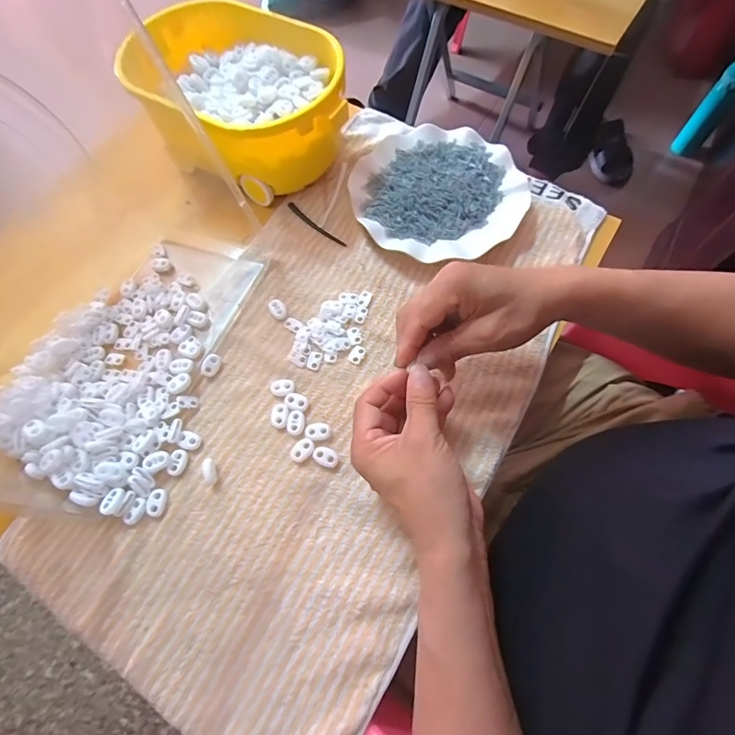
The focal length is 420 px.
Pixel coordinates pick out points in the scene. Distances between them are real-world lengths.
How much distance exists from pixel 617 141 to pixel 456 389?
114.5cm

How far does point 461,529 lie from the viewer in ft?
0.868

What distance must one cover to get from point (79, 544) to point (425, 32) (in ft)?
3.903

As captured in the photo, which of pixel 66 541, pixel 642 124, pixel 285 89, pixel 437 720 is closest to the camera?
pixel 437 720

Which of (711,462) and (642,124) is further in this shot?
(642,124)

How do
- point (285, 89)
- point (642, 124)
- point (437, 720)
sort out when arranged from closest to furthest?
point (437, 720) < point (285, 89) < point (642, 124)

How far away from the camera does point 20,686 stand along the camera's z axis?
74.2 centimetres

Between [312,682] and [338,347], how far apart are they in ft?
0.876

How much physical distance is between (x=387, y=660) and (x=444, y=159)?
1.591 ft

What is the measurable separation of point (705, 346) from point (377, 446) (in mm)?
282

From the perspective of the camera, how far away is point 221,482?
0.360 meters

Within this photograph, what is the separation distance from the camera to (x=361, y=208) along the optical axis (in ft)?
1.466

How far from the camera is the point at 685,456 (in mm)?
280

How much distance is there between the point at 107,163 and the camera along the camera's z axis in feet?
1.654

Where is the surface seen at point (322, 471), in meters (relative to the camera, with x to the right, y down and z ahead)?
(-0.039, 0.090, 0.361)

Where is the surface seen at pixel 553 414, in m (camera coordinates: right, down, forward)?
(0.197, 0.050, 0.441)

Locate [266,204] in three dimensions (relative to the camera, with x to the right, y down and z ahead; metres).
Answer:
(-0.114, -0.185, 0.474)

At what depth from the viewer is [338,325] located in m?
0.409

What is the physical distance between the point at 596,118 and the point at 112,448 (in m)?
1.360

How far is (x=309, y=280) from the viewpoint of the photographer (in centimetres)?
43.7

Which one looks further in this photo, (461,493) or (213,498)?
(213,498)

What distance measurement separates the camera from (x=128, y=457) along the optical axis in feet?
1.174

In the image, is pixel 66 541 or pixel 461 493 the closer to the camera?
pixel 461 493
